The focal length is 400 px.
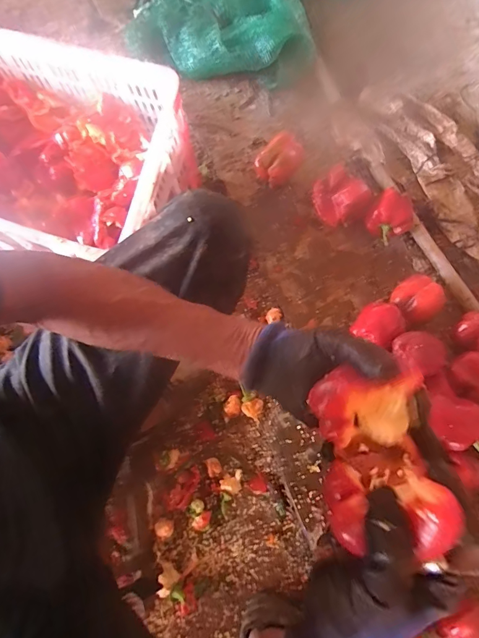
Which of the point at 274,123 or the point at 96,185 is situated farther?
the point at 274,123

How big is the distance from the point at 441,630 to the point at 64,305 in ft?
2.419

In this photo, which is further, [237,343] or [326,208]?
[326,208]

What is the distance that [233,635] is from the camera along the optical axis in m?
0.680

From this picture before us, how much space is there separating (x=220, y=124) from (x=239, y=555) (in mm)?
970

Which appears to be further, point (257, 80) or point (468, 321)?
point (257, 80)

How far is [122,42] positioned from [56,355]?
1.010m

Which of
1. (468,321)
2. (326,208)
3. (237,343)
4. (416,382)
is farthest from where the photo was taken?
(326,208)

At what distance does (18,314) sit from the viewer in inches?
14.62

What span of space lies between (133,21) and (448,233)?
0.969 m

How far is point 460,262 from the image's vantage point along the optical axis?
35.20 inches

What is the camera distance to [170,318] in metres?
0.381

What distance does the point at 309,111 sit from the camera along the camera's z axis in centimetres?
103.8

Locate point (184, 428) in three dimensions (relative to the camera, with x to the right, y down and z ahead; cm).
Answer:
(-10.9, 21.9, 79.6)

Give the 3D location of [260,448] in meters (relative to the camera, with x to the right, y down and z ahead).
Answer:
(0.041, 0.252, 0.774)

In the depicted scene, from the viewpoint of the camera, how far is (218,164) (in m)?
0.958

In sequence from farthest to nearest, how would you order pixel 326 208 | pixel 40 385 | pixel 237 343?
pixel 326 208
pixel 40 385
pixel 237 343

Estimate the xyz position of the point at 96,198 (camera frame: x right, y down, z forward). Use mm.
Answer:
(-261, -220, 724)

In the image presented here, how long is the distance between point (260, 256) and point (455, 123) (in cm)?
60.9

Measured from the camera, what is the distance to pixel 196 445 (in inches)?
30.72

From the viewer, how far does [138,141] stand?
2.481 ft

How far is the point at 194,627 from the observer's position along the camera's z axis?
0.684 metres

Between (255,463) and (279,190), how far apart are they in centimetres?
60.9
